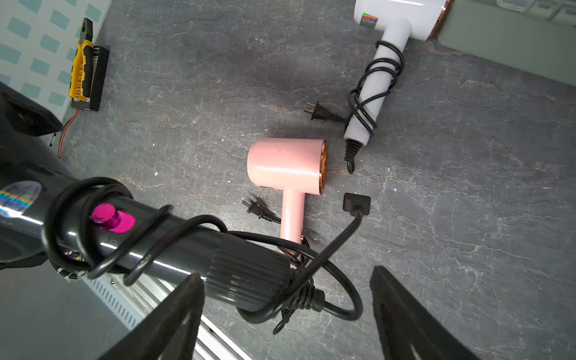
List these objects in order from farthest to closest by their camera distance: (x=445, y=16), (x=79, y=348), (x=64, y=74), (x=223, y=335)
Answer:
(x=64, y=74)
(x=79, y=348)
(x=223, y=335)
(x=445, y=16)

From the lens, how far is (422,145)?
29.7cm

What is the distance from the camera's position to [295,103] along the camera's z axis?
1.160 ft

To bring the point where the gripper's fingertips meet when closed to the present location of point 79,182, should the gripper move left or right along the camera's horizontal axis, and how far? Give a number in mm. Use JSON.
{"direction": "left", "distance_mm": 140}

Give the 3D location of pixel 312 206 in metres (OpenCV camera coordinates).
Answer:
(0.048, 0.050, 0.334)

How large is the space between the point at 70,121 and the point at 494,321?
2.912 feet

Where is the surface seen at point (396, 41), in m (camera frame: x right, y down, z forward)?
(0.152, -0.166, 0.271)

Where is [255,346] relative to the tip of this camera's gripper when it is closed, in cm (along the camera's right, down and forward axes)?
(-4.8, 22.1, 24.6)

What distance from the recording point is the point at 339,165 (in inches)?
12.86

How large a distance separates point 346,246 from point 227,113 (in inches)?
12.00

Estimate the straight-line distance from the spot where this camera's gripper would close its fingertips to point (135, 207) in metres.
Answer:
0.117

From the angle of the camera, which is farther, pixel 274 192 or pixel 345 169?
pixel 274 192

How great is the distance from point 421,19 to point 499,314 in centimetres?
37.0

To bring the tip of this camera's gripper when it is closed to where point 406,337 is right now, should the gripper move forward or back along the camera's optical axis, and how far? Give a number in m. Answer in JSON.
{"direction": "back", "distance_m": 0.021}

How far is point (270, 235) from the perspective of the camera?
349mm

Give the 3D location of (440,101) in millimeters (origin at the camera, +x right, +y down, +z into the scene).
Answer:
(230, -99, 295)

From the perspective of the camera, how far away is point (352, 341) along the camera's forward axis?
30.3cm

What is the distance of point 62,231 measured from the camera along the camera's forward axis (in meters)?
0.126

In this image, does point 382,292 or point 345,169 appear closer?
point 382,292

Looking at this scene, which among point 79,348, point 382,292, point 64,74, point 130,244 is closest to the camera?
point 382,292

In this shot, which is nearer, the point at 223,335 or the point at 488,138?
the point at 488,138

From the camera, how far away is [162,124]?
1.403 ft

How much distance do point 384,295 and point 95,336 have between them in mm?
627

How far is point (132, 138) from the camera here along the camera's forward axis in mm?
447

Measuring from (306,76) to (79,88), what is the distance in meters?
0.529

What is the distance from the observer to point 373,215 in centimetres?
30.8

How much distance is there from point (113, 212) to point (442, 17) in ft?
1.330
